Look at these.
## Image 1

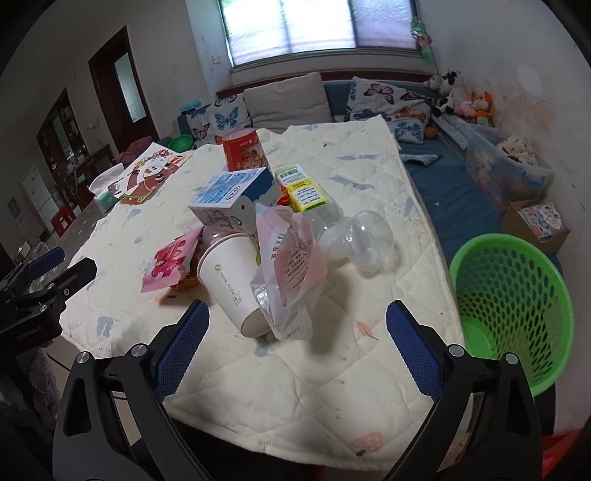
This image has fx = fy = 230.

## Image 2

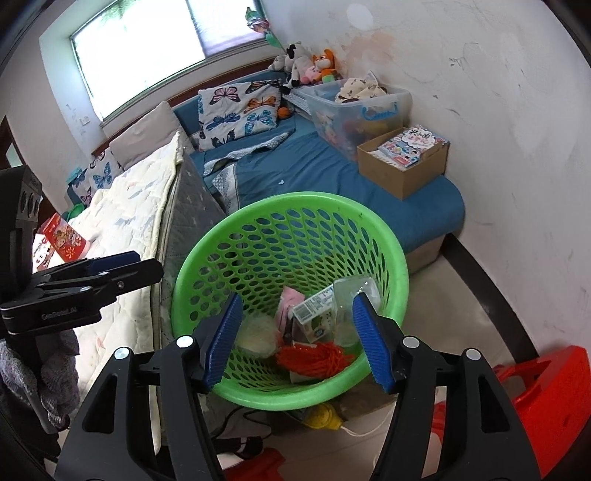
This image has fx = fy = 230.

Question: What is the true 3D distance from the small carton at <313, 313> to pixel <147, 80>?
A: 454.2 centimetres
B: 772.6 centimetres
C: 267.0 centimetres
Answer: C: 267.0 centimetres

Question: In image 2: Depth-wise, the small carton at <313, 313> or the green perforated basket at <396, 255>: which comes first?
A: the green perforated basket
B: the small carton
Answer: A: the green perforated basket

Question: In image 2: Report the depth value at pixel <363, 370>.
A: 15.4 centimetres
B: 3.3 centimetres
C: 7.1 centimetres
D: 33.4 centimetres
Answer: A: 15.4 centimetres

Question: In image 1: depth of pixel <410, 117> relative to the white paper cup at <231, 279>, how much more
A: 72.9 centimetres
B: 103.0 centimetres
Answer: B: 103.0 centimetres

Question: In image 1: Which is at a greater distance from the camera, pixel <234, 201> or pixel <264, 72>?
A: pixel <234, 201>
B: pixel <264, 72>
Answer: B: pixel <264, 72>

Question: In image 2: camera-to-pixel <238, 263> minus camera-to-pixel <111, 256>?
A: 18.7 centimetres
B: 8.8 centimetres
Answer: A: 18.7 centimetres

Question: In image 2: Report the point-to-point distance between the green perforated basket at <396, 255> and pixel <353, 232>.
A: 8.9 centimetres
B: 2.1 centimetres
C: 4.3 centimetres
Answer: A: 8.9 centimetres

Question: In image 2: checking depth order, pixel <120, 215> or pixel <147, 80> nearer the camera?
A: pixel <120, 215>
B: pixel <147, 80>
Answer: A: pixel <120, 215>

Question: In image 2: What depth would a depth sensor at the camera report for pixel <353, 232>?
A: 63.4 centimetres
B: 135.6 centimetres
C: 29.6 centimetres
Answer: C: 29.6 centimetres

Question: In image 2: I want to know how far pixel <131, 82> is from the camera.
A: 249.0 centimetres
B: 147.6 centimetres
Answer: B: 147.6 centimetres

